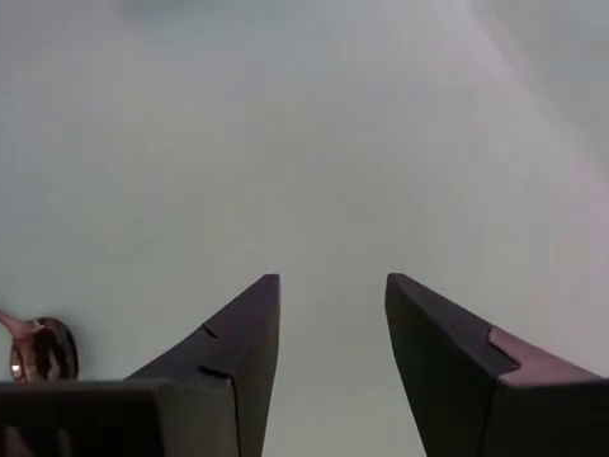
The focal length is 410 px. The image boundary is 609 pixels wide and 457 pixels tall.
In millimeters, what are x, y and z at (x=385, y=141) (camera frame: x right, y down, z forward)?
(50, -54, 261)

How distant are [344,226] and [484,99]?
12.5cm

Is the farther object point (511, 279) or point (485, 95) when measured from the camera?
point (485, 95)

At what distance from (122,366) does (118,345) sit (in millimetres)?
11

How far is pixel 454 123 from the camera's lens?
0.868 feet

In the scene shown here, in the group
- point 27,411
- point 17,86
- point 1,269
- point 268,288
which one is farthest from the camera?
point 17,86

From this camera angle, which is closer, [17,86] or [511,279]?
[511,279]

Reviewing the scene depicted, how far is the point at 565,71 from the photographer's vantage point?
0.897 feet

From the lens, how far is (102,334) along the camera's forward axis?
0.234 m

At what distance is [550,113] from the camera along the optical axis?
26.7cm

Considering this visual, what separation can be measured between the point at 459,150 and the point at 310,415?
18.1 cm

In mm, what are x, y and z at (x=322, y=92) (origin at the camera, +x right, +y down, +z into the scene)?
(12, -88, 268)

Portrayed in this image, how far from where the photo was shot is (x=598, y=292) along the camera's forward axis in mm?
242

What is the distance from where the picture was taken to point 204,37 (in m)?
0.277

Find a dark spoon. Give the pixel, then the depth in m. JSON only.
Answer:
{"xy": [27, 351], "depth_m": 0.225}

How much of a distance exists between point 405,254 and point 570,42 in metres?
0.188

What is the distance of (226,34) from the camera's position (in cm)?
27.7

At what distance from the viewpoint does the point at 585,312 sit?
0.785ft
